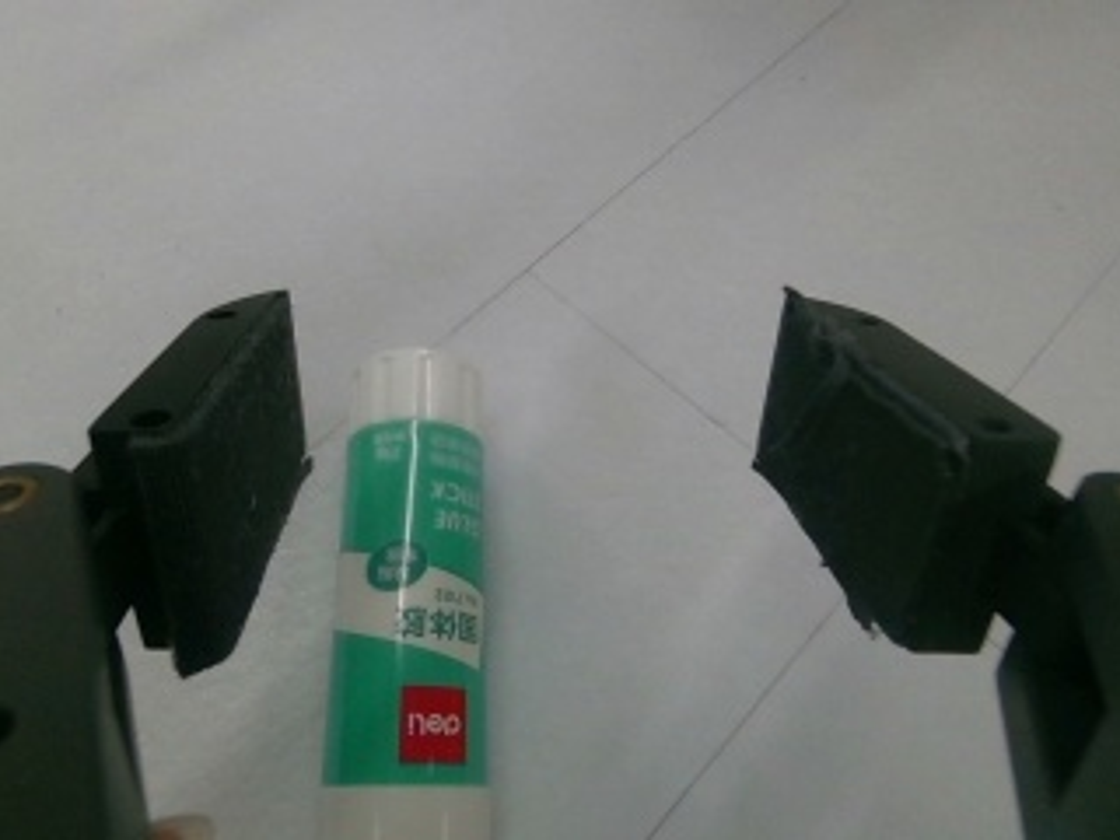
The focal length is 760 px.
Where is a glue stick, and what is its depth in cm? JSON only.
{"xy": [407, 715], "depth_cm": 10.8}
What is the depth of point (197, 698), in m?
0.134
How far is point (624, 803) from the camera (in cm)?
12.4
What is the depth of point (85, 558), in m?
0.068
